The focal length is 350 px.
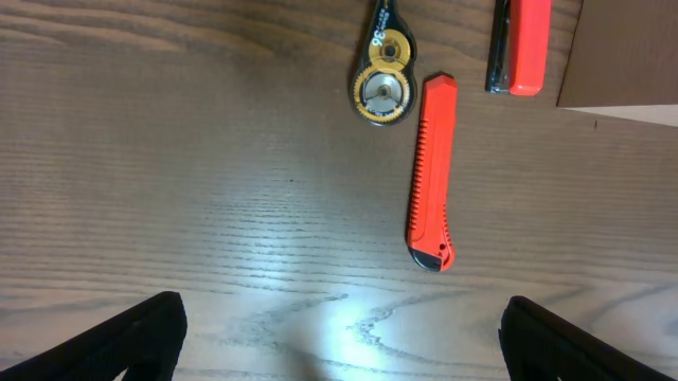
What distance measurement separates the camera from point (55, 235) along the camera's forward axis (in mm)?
249

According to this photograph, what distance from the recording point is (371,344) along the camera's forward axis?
0.30 metres

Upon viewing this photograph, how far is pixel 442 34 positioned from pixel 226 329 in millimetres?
284

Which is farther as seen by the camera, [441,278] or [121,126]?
[441,278]

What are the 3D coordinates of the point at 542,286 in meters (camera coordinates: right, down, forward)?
(0.180, 0.085, 0.304)

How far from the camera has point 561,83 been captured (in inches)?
10.52

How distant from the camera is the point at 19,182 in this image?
23.8 centimetres

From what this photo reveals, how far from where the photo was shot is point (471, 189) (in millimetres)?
277

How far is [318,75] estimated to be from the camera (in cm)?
24.6

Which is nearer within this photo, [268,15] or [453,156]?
[268,15]

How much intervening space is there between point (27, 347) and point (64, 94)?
0.20 m

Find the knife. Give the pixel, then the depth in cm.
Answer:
(432, 169), 25.7 cm

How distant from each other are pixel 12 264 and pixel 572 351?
34.1cm

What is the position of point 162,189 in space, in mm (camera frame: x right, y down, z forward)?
(-131, -1, 250)

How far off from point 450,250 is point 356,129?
11.9 cm

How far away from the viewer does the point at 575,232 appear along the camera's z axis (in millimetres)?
296

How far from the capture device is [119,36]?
0.23 m

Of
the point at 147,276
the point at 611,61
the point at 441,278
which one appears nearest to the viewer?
the point at 611,61
